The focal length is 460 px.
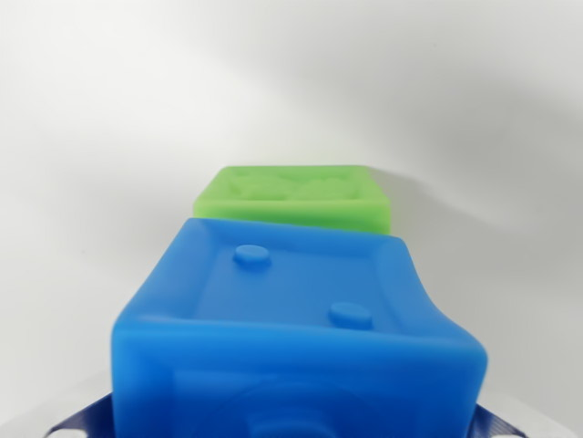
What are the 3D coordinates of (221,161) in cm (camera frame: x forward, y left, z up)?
(17.4, 2.9, 2.2)

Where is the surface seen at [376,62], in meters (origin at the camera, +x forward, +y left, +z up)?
(0.164, -0.028, 0.056)

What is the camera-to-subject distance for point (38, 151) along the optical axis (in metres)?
0.174

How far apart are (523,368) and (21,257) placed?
21.3 cm

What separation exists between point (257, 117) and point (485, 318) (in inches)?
4.85

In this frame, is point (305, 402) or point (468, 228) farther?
point (468, 228)

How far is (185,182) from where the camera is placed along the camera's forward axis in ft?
0.580

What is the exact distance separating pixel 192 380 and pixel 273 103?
4.65 inches

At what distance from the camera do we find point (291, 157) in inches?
6.84

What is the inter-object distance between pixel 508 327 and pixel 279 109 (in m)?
0.129

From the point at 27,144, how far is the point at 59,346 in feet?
0.279

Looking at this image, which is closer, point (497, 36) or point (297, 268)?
point (297, 268)

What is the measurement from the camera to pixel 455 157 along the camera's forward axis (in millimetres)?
173

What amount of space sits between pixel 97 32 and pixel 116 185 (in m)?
0.054

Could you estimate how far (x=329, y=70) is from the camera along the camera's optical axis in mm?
165

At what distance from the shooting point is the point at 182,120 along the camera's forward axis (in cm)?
17.0

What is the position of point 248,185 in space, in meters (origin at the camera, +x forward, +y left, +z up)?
(0.148, 0.016, 0.011)

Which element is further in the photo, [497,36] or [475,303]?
[475,303]

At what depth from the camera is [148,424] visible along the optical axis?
0.247 ft

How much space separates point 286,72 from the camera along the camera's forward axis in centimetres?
16.5

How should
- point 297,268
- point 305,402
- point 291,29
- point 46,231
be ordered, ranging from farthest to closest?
point 46,231 > point 291,29 > point 297,268 > point 305,402

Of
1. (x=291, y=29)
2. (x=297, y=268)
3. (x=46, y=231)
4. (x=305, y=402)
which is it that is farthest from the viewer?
(x=46, y=231)

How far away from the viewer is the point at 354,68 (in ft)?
0.540
